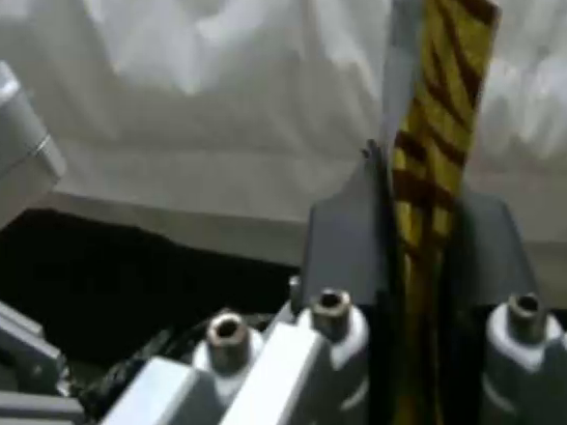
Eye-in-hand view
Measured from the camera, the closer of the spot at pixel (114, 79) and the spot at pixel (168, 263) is the spot at pixel (114, 79).
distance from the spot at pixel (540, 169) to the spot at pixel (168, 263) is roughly 31 cm
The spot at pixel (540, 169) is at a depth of 31 cm.
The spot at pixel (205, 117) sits 36 cm from the camera.
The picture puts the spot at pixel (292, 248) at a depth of 39 cm.
